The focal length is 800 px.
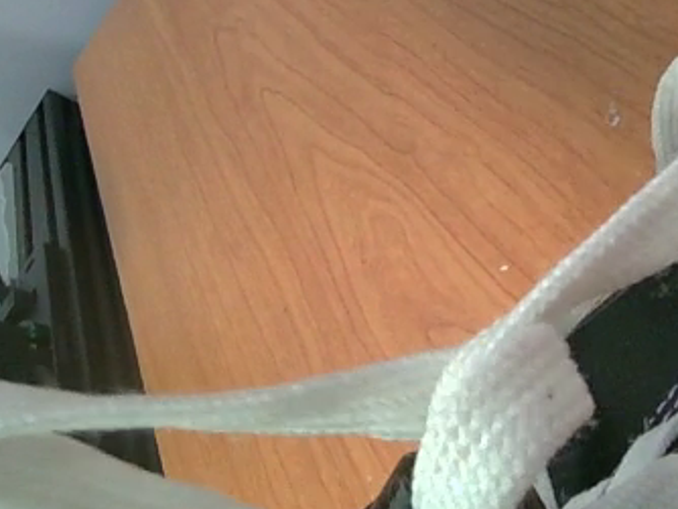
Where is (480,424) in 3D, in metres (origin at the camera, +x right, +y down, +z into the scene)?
(0.013, 0.015, 0.071)

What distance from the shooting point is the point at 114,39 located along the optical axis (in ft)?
1.88

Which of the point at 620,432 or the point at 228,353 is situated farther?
the point at 228,353

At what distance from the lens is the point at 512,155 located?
22.7cm

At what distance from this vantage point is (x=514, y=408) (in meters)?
0.07

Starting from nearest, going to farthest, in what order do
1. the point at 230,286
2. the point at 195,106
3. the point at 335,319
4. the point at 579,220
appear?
the point at 579,220 < the point at 335,319 < the point at 230,286 < the point at 195,106

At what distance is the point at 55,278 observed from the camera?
0.47 m

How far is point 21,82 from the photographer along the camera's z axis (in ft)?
2.15

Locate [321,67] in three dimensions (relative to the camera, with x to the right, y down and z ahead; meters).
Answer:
(-0.007, -0.077, 0.330)

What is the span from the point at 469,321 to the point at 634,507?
12.2cm

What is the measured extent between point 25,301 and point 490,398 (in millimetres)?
435

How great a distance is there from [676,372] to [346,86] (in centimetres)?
20.7

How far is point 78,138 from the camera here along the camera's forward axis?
596 mm

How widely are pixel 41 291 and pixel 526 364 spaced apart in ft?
1.40

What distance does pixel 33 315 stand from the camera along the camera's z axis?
0.46 meters

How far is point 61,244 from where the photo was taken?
49.7 cm

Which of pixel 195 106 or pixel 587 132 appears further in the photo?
pixel 195 106

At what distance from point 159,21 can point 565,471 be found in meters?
0.44

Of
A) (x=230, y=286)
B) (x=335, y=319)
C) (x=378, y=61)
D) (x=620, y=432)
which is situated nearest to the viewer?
(x=620, y=432)

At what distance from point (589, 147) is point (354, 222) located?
0.10 m

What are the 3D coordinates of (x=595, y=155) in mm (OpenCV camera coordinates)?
(68, -26, 202)

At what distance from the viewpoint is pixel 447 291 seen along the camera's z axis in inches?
9.02
